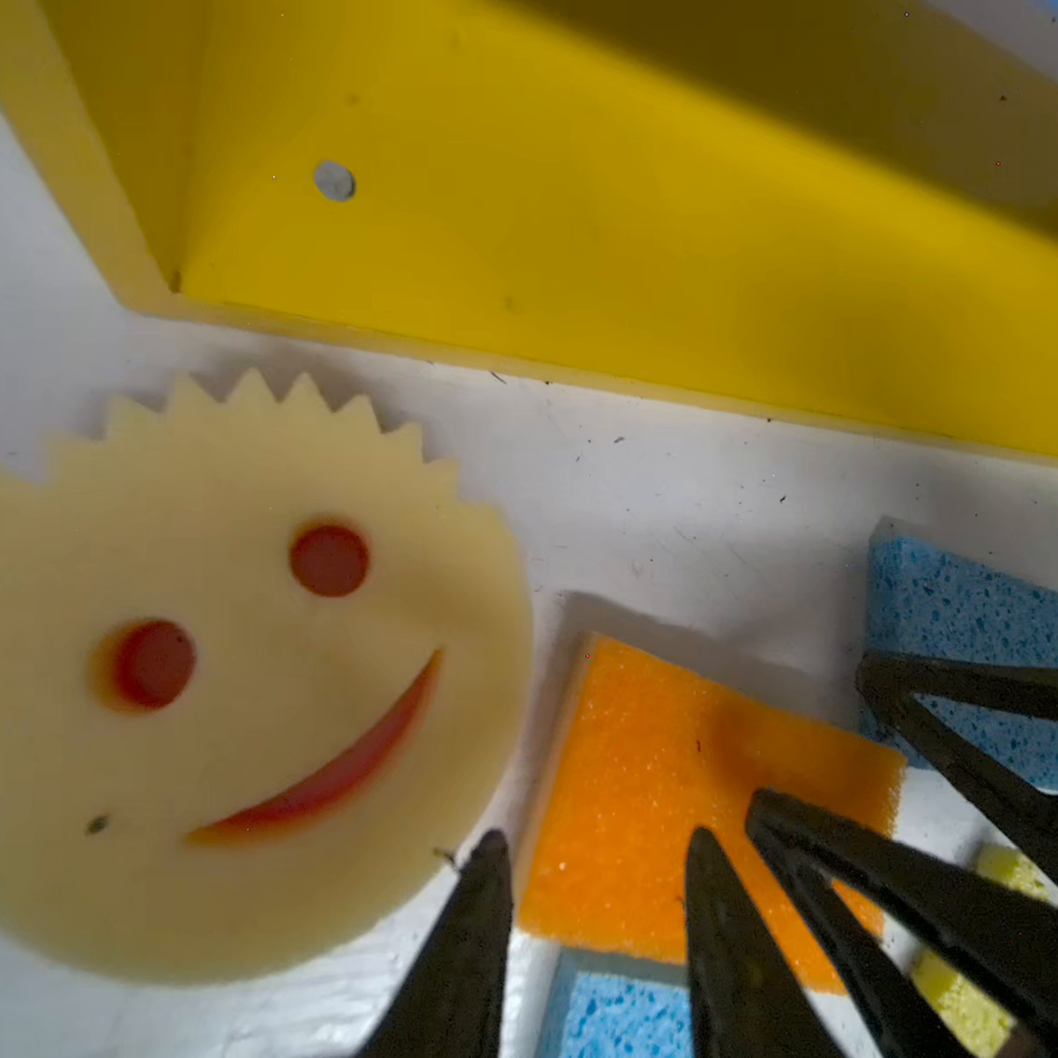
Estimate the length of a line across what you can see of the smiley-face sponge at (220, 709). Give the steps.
Actual span ≈ 9.6 cm
Endpoints: (105, 435), (322, 949)
Span in pixels = sqrt((322 - 105)^2 + (949 - 435)^2) = 558 px
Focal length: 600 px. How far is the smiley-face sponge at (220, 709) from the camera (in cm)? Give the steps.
Depth = focal length * actual span / span in pixels = 600 * 9.6 / 558 = 10.3 cm
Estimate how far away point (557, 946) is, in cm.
16.7
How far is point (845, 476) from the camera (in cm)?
23.3
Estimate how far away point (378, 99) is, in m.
0.162
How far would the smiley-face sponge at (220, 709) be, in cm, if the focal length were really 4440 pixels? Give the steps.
Depth = focal length * actual span / span in pixels = 4440 * 9.6 / 558 = 76.4 cm
